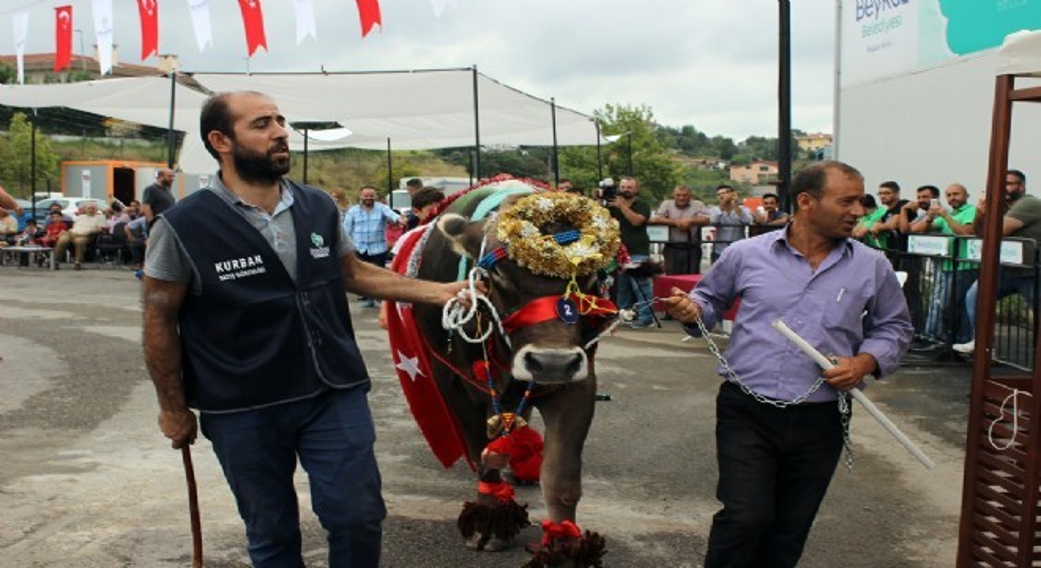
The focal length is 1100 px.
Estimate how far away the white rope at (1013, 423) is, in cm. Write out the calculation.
Endpoints: (1016, 388), (996, 450)
Physical span ≈ 23.9 cm
Span in pixels = √((1016 − 996)² + (450 − 388)²) = 65 px
Distance = focal length × physical span ÷ span in pixels = 1100 × 23.9 ÷ 65 = 404.5 cm
